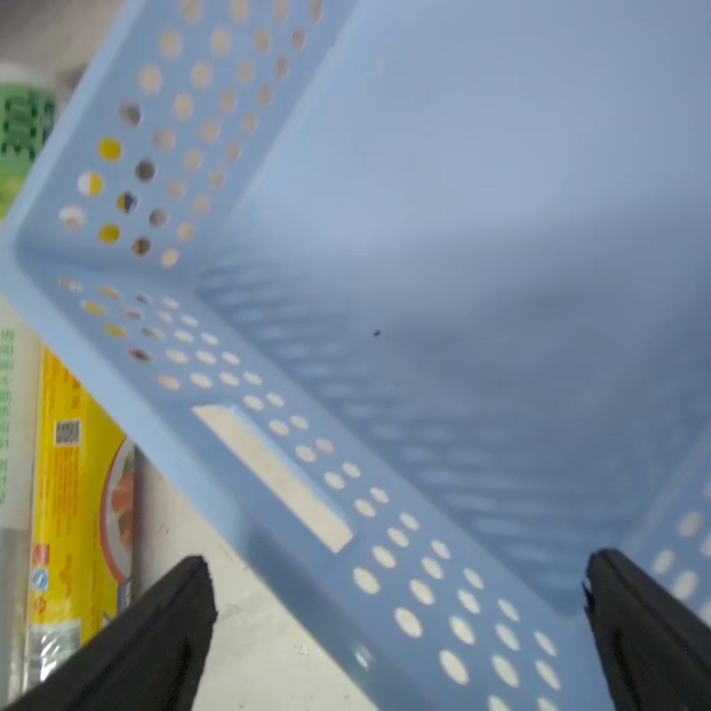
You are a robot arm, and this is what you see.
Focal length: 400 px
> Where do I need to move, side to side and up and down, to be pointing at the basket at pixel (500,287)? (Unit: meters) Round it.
Right 0.04m; up 0.03m
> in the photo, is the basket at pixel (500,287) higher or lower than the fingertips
Higher
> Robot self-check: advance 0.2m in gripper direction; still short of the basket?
No
